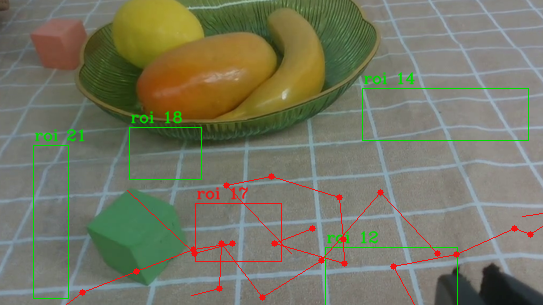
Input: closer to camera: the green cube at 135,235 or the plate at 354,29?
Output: green cube
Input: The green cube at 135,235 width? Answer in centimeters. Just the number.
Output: 5.1
